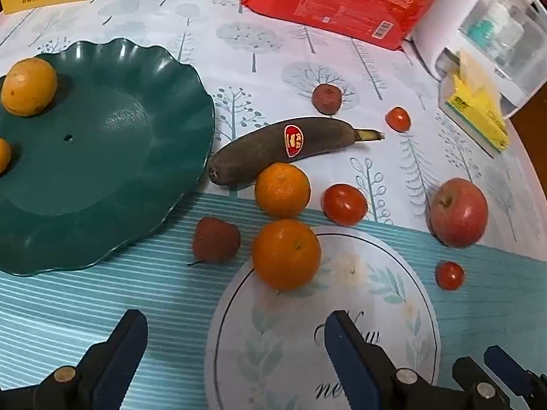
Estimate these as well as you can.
### Of the tomato at column 343, row 204 and the red apple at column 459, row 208, how many sit further left in the photo than the red apple: none or one?
one

### In image pixel coordinates, with x growing rightward, does the red apple have a smaller x value than the orange at column 286, row 249?
no

### If the green leaf-shaped plate at column 100, row 168 swapped spots with whatever lies at the centre of the frame, would the centre item head right or left?
left

